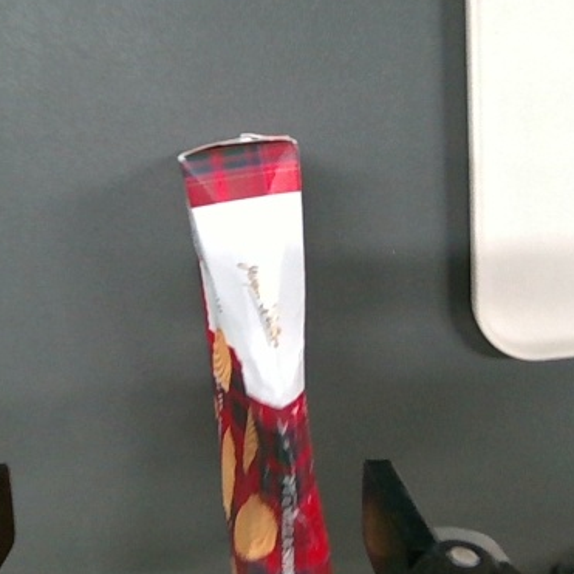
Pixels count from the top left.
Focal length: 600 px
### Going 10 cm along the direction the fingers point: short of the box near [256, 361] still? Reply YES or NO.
NO

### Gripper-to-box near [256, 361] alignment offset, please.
right 2.2 cm, up 1.5 cm

